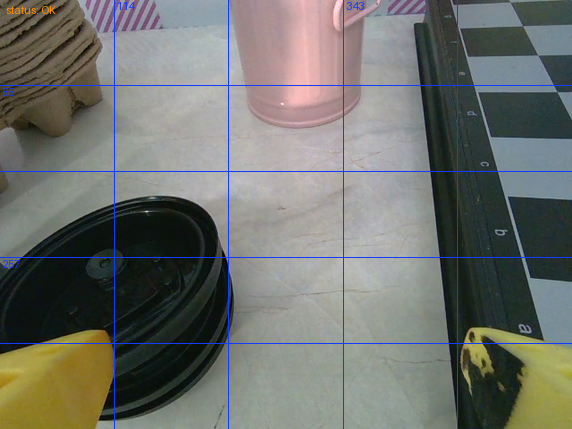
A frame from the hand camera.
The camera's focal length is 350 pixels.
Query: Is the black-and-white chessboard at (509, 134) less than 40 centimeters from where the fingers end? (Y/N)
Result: Y
